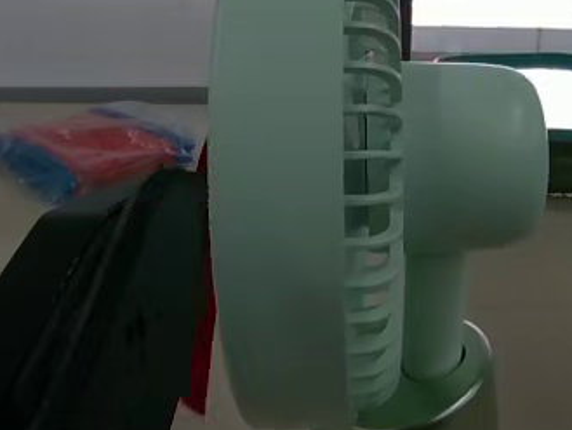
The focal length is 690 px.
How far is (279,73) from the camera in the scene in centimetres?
9.3

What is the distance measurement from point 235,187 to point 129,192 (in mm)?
17

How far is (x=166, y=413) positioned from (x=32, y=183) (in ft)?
1.63

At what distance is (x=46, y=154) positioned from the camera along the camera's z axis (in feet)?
1.80

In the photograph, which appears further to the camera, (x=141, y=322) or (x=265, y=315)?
(x=265, y=315)

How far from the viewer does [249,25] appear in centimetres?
9.5

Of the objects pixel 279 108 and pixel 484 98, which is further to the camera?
pixel 484 98

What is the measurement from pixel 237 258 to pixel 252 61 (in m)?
0.03

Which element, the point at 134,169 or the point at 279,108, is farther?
the point at 134,169

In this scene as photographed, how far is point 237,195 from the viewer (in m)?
0.10

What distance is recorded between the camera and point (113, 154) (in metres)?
0.55

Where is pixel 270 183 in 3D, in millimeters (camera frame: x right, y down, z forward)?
(-2, -4, 94)

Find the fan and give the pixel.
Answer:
(353, 251)

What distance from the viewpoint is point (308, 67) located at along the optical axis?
9.4cm

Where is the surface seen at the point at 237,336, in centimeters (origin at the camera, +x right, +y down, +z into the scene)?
(-0.7, 1.7, 10.3)

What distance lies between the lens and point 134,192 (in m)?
0.08

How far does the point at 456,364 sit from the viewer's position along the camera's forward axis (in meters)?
0.21
